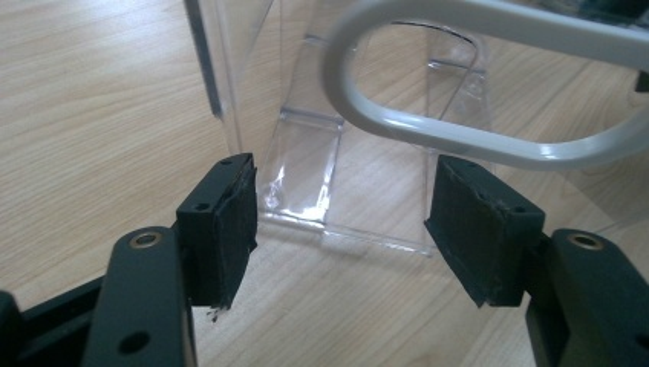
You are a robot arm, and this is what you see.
> I'd like the distance from the camera to point (135,42).
A: 232 millimetres
B: 158 millimetres
C: 500 millimetres
D: 341 millimetres
A: 232 millimetres
> I'd like the distance from the camera to point (570,219).
A: 126 millimetres
B: 202 millimetres
B: 202 millimetres
> I'd like the distance from the camera to point (196,257).
A: 41 millimetres
B: 12 millimetres
C: 77 millimetres
D: 22 millimetres
C: 77 millimetres
